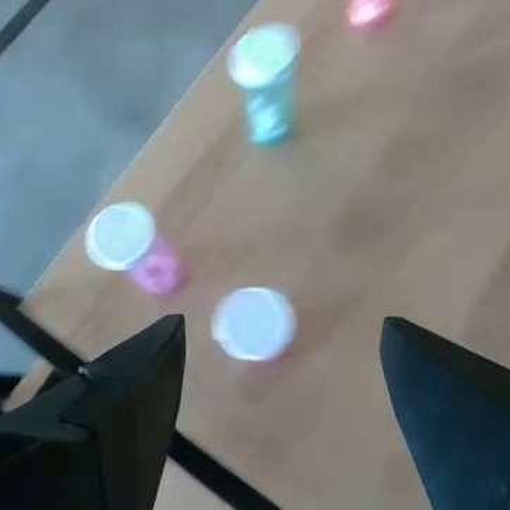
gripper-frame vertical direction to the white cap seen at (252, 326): down
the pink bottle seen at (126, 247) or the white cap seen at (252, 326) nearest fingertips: the white cap
